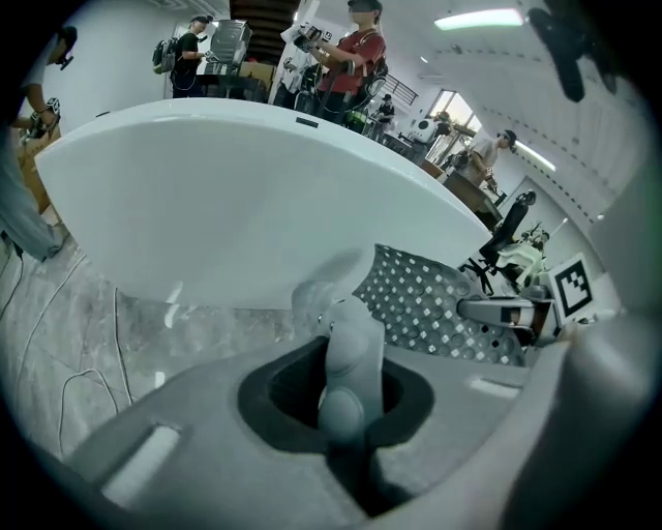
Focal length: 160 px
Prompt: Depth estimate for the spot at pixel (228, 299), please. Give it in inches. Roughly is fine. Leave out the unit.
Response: 18

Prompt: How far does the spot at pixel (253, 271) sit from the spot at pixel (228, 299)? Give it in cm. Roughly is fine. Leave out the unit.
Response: 18

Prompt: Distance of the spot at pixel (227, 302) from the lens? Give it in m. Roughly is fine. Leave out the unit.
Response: 0.47

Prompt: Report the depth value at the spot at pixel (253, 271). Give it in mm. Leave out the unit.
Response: 396

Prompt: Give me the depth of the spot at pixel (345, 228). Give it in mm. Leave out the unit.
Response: 344

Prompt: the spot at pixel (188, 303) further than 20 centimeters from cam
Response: yep

